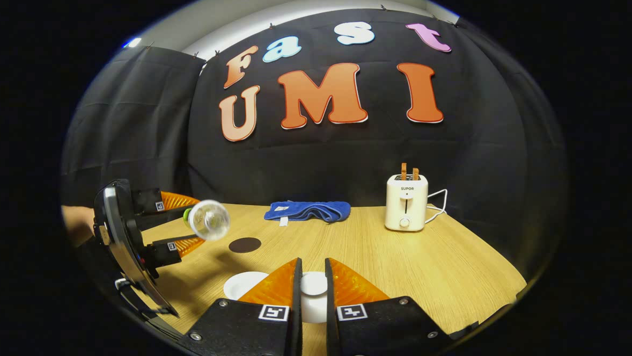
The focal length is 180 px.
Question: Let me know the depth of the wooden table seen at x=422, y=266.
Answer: 24.1 centimeters

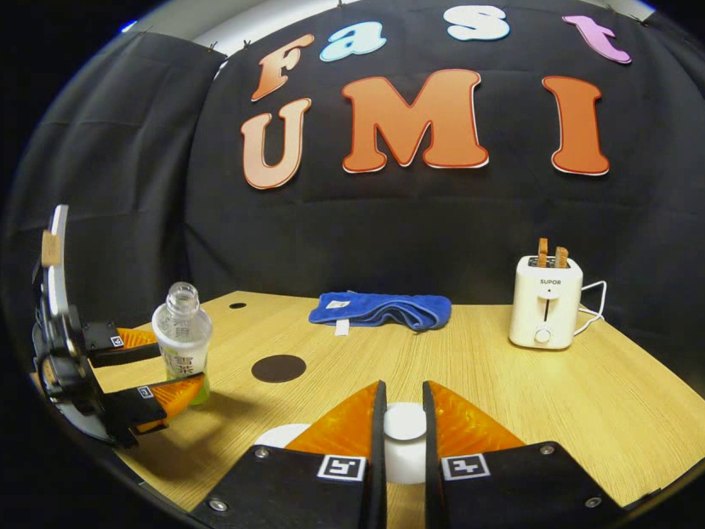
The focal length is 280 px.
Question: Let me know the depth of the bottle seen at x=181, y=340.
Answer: 21.1 centimeters

